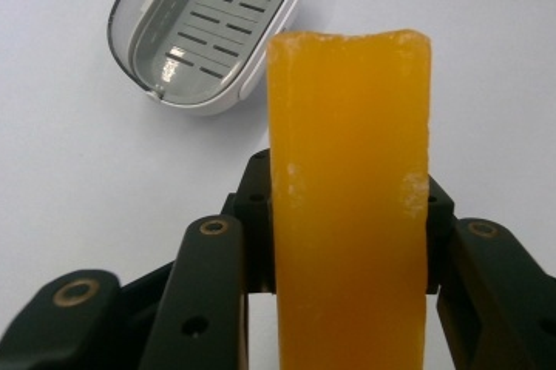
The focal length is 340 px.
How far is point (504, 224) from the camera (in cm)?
23.6
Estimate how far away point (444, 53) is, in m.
0.24
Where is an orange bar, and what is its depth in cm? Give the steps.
Position in the image: (349, 82)
Edges: (272, 200), (427, 200)
Span in the image = 427 - 272 = 155 px
Real span: about 3.4 cm
Depth = focal length * real span / span in the image = 340 * 3.4 / 155 = 7.5 cm
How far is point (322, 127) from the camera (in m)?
0.07
